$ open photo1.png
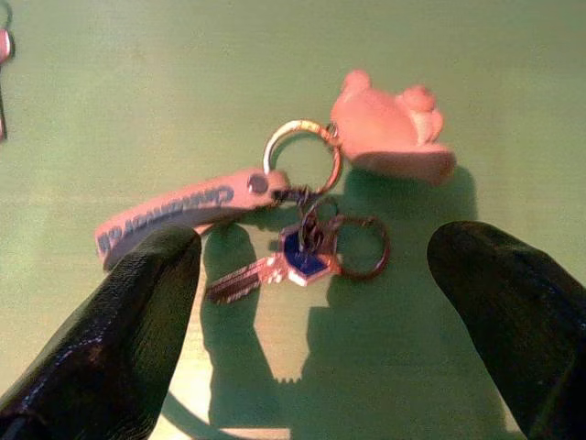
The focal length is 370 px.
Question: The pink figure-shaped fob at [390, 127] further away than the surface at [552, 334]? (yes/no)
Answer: Yes.

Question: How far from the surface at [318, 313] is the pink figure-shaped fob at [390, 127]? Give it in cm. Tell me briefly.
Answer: ~6.0 cm

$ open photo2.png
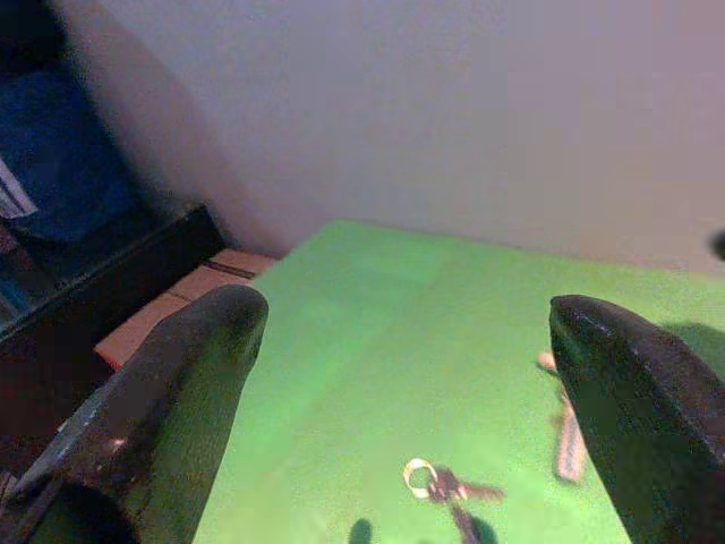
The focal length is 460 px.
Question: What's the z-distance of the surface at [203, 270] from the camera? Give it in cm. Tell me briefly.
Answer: Approximately 88.4 cm.

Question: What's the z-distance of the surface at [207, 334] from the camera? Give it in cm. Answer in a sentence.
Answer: It's about 7.3 cm away.

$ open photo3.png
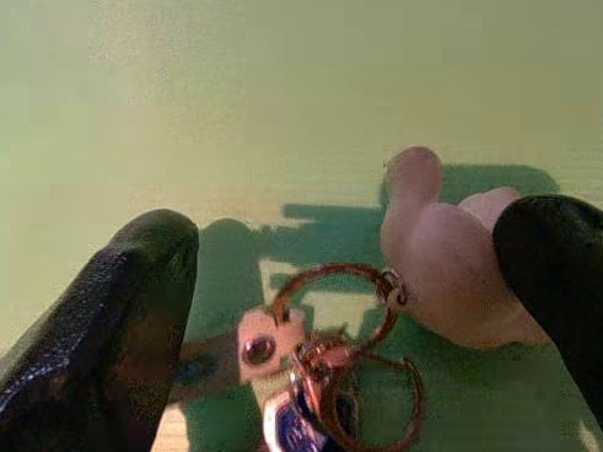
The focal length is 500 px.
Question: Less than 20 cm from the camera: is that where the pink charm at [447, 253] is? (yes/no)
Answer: Yes.

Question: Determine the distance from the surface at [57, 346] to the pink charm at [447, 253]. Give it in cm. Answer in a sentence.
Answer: I'd say 6.8 cm.

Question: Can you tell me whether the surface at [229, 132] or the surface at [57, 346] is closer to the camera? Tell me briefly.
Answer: Closer: the surface at [57, 346]

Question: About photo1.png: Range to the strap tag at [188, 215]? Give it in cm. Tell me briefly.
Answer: Estimated at 11.1 cm.

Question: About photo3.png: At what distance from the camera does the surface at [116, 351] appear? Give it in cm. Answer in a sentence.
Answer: The surface at [116, 351] sits about 6.5 cm away.

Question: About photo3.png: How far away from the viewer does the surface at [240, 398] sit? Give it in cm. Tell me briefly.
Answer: 10.3 cm, roughly.

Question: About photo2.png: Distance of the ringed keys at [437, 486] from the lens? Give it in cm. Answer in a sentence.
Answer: Its depth is about 32.9 cm.

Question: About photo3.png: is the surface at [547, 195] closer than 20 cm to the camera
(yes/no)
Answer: Yes.

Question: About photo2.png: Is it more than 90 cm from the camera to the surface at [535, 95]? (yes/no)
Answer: No.

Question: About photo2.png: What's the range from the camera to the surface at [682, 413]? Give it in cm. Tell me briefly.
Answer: 6.2 cm.

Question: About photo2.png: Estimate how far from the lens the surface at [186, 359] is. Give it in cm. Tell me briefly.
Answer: About 6.7 cm from the camera.

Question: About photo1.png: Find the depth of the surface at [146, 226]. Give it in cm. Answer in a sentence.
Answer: The depth is 11.0 cm.

